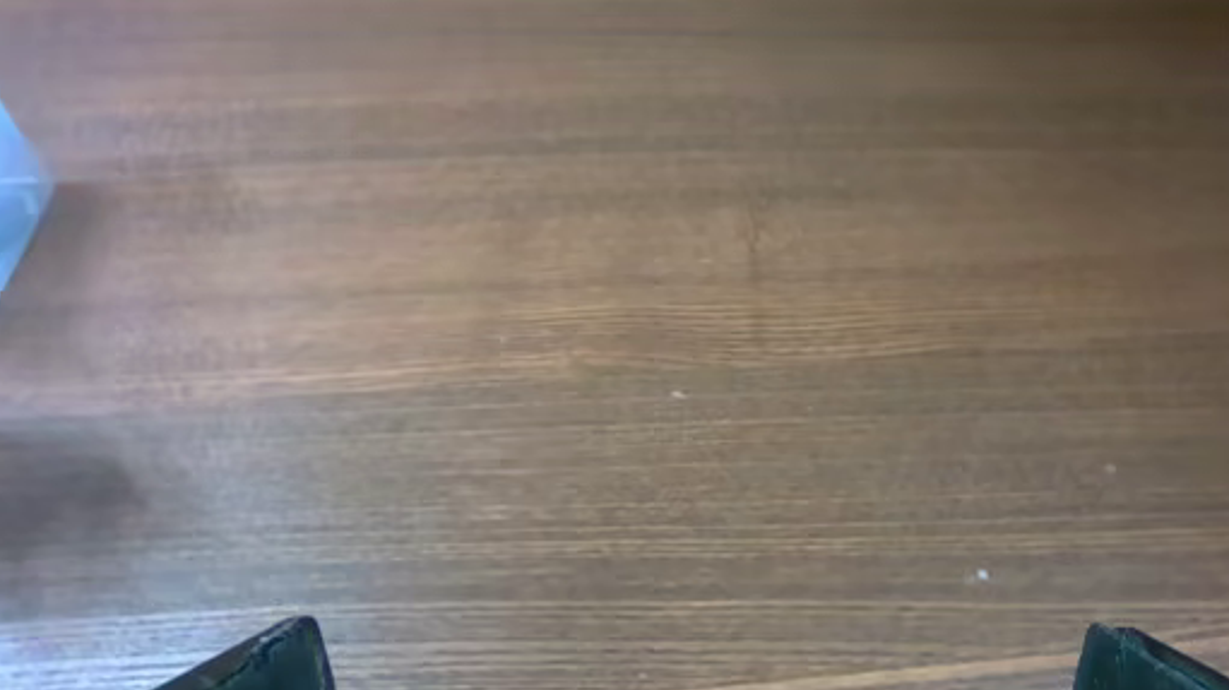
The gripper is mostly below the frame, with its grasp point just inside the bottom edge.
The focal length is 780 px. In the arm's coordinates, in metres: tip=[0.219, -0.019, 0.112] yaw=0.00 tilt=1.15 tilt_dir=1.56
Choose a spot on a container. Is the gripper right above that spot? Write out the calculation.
Container: at (6, 183)
Where the gripper would land: below the image
Offset right in the image: about -0.312 m
Offset up in the image: about 0.247 m
Image right, in the arm's axes = (cos(yaw), sin(yaw)) = (cos(0.00), sin(0.00)) = (1.000, 0.000)
Image up, in the arm's axes = (-sin(yaw), cos(yaw)) = (0.000, 1.000)
Move = offset right * image right + offset up * image up = -0.312 * (1.000, 0.000) + 0.247 * (0.000, 1.000) = (-0.312, 0.247) m
Target = tip + move = (0.219, -0.019) + (-0.312, 0.247) = (-0.093, 0.228) m
Distance to move = sqrt((-0.312)^2 + 0.247^2) = 0.398 m
Lined up (within 0.02 m)? 0.398 >= 0.02, so no
